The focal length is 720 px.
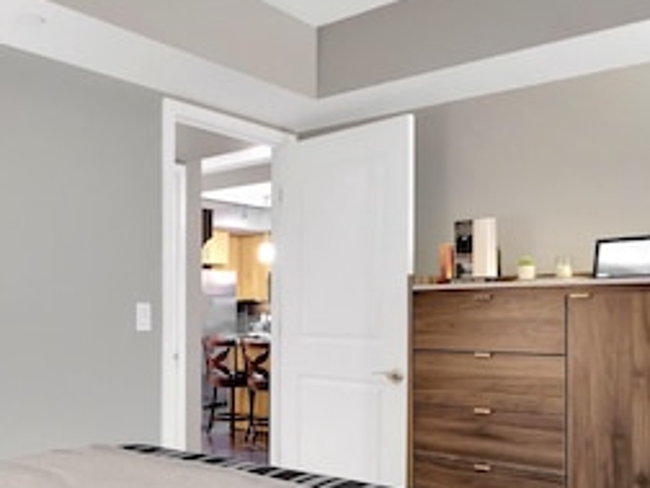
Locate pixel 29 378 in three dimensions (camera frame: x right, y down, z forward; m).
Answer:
(-1.20, 0.55, 2.77)

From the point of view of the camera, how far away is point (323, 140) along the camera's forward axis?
12.6 ft

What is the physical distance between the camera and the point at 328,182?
151 inches

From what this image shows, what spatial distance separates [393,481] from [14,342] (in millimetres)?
1846

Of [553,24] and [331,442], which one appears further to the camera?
[331,442]

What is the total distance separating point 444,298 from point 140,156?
1.52 metres

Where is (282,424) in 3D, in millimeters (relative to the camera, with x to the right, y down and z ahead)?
(-241, 995, 3850)

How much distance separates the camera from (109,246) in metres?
3.15

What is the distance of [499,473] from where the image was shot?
3.00 m

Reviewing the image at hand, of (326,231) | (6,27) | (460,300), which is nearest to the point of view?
(6,27)

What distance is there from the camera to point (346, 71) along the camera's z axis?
358cm

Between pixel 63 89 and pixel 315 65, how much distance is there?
125 cm

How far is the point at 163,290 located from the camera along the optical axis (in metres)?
3.37

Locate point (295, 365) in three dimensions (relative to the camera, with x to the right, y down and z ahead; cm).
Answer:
(-17, 66, 384)

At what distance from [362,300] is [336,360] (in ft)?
1.12

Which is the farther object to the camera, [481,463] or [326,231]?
[326,231]

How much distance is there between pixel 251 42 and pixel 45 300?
4.72ft

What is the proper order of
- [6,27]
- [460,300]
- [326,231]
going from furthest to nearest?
[326,231]
[460,300]
[6,27]

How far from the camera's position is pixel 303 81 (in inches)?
141

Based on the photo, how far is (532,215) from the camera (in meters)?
3.45

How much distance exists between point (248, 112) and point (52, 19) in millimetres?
1356

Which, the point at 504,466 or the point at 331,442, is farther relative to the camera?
the point at 331,442

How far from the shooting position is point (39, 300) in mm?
2854
